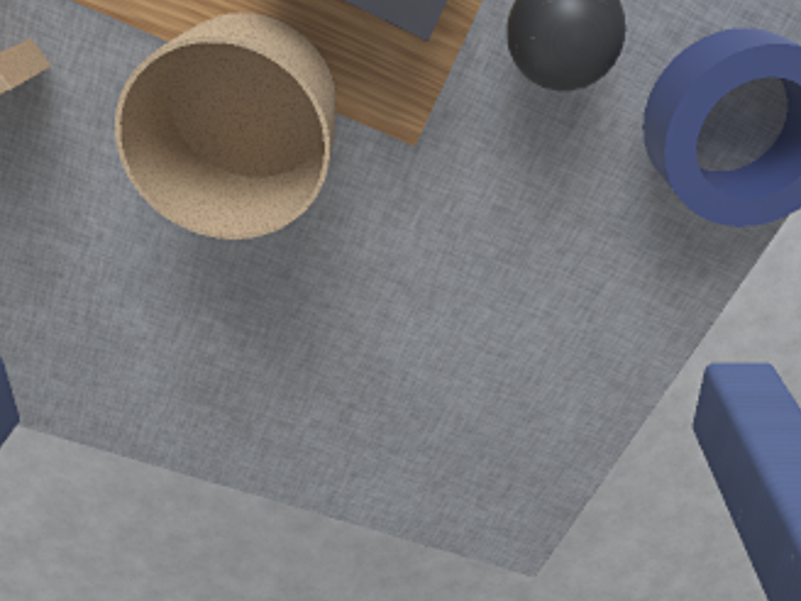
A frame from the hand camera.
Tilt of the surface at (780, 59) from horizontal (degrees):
0
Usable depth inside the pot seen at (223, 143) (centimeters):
8.2
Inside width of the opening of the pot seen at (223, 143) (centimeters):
10.6
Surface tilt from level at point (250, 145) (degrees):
0
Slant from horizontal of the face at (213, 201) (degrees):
88
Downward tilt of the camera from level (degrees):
60
